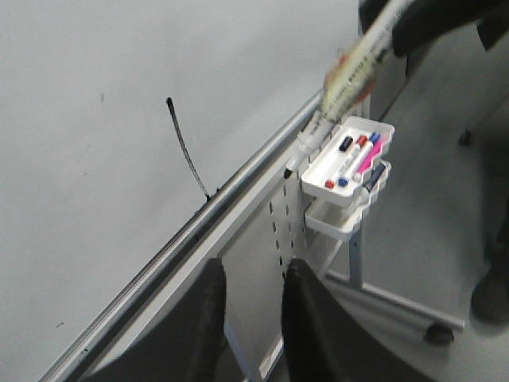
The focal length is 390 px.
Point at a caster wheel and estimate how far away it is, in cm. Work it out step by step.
Position in the image: (439, 334)
Opposite edges: (436, 345), (443, 326)
Apparent size = sqrt((443 - 436)^2 + (345 - 326)^2) = 20 px
Real size: about 5.8 cm
Distance from the camera = focal length * real size / apparent size = 390 * 5.8 / 20 = 113.1 cm
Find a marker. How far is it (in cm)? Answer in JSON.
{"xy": [343, 179], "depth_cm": 63.2}
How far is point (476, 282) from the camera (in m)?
1.262
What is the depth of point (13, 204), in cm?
24.8
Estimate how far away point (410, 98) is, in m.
2.108
